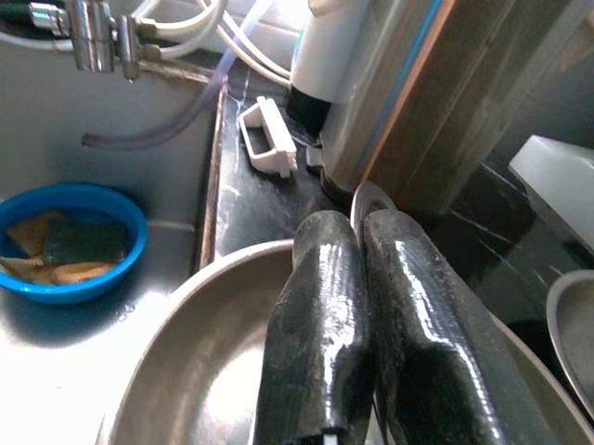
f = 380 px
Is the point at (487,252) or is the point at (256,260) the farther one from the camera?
the point at (487,252)
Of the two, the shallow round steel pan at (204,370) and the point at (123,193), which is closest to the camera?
the shallow round steel pan at (204,370)
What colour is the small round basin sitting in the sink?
The small basin in the sink is blue.
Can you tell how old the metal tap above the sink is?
No, I can't tell the tap's age from what I see.
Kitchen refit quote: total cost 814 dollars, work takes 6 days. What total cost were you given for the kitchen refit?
814 dollars
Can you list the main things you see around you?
Sink, tap, hoses, basin, sponge, metal pan, black gripper fingers
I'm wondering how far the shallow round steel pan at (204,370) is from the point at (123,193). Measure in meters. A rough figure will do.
roughly 0.39 m
